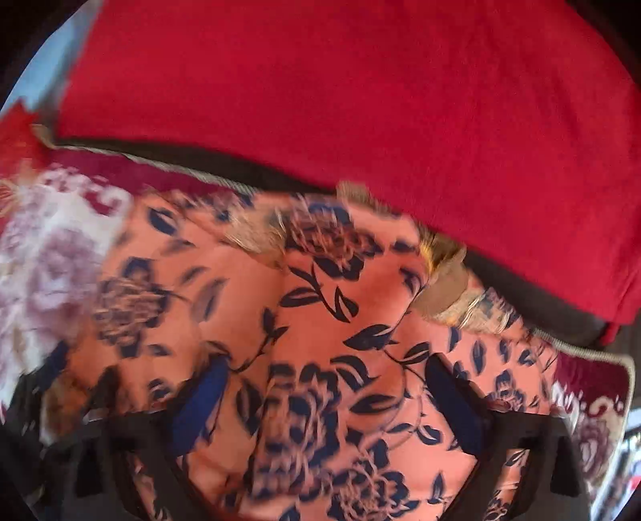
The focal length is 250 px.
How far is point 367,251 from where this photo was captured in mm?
188

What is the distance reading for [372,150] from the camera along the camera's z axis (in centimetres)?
15.5

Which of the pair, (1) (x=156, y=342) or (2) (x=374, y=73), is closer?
(2) (x=374, y=73)

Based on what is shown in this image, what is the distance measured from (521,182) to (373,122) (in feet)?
0.409

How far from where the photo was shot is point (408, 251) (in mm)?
186

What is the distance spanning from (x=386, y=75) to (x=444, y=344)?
0.726 feet

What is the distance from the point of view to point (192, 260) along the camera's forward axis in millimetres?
197

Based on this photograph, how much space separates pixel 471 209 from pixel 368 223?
0.084m

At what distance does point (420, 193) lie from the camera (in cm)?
16.2

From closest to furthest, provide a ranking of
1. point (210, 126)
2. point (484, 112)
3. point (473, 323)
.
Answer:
point (484, 112) → point (210, 126) → point (473, 323)

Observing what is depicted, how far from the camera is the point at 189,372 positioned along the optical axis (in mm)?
162

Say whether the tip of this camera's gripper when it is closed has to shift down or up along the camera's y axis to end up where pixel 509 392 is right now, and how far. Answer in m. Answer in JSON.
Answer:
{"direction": "down", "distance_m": 0.089}

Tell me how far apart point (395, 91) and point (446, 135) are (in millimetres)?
47

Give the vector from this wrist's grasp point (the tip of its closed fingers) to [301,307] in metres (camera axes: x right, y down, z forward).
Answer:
(-0.016, -0.016, 0.051)

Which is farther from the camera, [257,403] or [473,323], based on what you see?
[473,323]

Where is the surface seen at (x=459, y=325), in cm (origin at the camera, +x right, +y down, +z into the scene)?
(13.1, 4.3, 20.8)

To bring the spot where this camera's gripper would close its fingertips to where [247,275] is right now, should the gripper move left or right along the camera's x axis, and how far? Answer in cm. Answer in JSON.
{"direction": "left", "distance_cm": 6.4}

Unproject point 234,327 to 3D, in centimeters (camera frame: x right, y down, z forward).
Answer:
(-6.9, 3.7, 18.0)

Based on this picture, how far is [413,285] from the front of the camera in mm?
178

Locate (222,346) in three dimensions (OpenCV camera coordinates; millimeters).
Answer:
(-77, 51, 173)

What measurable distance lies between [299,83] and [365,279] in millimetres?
157

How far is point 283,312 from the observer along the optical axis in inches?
7.10

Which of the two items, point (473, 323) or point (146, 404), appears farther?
point (473, 323)

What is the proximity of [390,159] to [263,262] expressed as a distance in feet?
0.433

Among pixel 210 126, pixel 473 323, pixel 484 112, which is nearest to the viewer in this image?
pixel 484 112

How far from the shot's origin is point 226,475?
12.9cm

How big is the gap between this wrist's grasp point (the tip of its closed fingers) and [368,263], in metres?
0.082
